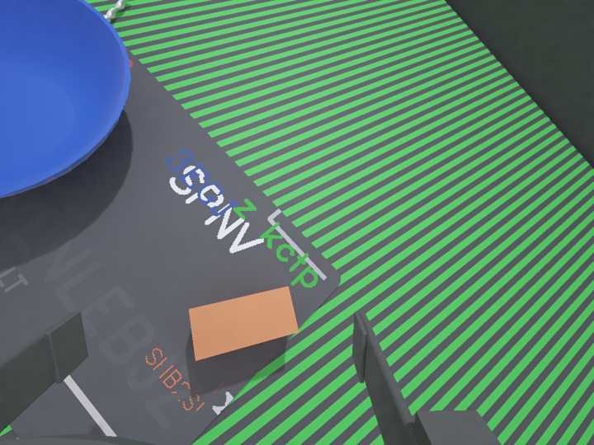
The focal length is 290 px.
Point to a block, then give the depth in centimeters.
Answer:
(242, 322), 16.8 centimeters

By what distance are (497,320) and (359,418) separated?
0.481 ft

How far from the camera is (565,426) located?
23.0 centimetres

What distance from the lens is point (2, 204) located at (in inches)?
7.62

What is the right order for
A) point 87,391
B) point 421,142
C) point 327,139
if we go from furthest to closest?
point 421,142, point 327,139, point 87,391

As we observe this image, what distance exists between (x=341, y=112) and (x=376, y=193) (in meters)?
0.09

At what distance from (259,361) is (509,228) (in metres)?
0.27

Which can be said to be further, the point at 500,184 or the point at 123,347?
the point at 500,184

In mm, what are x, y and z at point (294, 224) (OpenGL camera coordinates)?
(-2, -2, -237)

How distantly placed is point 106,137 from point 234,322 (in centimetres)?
14.0

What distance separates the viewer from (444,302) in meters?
0.24

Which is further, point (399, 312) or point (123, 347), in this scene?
point (399, 312)

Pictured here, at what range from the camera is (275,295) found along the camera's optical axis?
0.18 meters

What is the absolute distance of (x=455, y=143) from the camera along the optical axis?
307 mm

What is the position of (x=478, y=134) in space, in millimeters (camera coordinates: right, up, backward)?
(200, 97, -320)

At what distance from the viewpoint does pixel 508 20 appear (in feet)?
1.16

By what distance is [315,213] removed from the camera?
9.62 inches

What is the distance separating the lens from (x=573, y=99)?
0.34m
